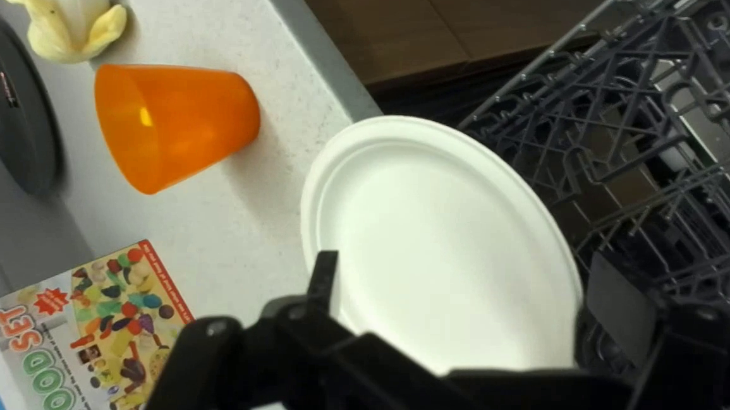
Query: Width across the orange cup near 180,125, please.
Result: 0.066 m
Query: Please tell me how long the orange cup near 180,125 is.
Result: 0.097 m
Query: How much distance separates the camera from the food-set box near 110,333?
Result: 0.477 m
Query: camera to the orange cup near 180,125 distance pls
Result: 0.265 m
